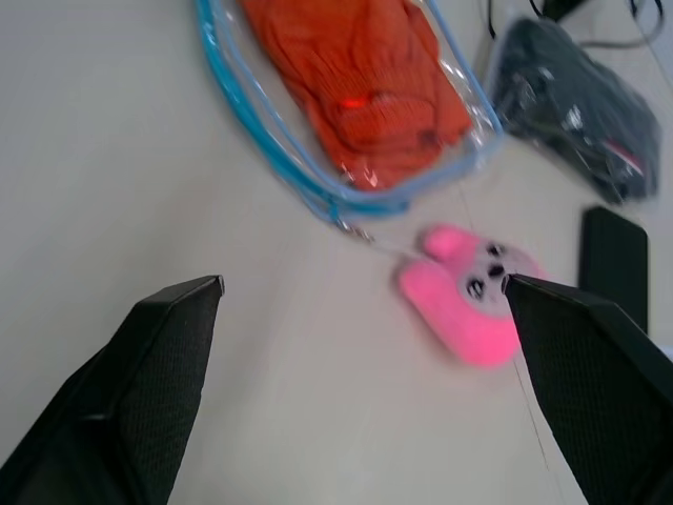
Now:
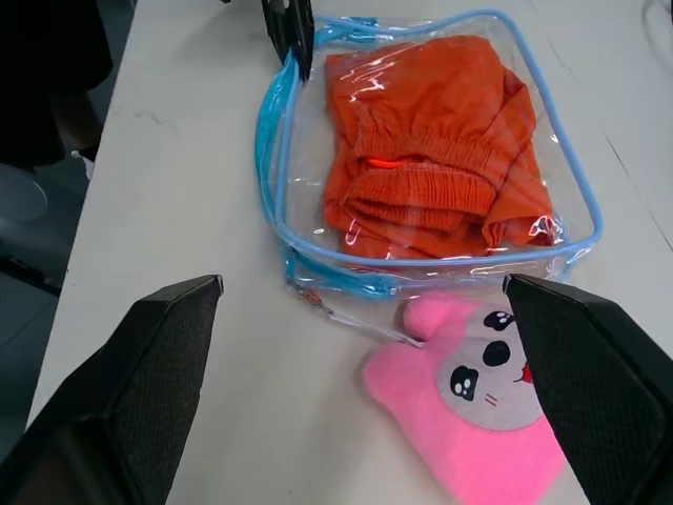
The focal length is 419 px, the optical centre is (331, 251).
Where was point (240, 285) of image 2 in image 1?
[61, 152]
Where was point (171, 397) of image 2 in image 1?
on the gripper
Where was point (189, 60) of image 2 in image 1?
out of view
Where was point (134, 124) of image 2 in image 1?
out of view
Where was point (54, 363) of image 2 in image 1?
out of view
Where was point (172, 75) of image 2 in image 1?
out of view
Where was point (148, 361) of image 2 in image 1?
on the gripper
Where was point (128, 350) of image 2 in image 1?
on the gripper
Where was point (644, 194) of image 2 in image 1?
hidden
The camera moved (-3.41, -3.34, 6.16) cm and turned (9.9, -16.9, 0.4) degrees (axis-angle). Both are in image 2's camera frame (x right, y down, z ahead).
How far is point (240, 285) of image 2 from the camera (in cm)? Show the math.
In image 1: (61, 152)
Lens distortion: small
With the camera's turn undone = (61, 152) rotated by (-9.9, 16.9, -0.4) degrees = (215, 235)
Shift in y = 235 - 285 = -50 px
Pixels from centre = 235 - 251 = -16 px
Depth = (focal length × move down - pixels from centre × move ahead) / shift = (419 × (-3.34) - (-16) × 6.16) / (-50) = (-1399.46 - (-98.56)) / (-50) = -1300.9 / (-50) = 26.0 cm
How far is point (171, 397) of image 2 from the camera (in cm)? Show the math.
In image 1: it moves with the camera, so can't triangulate
Depth ≈ 7.2 cm
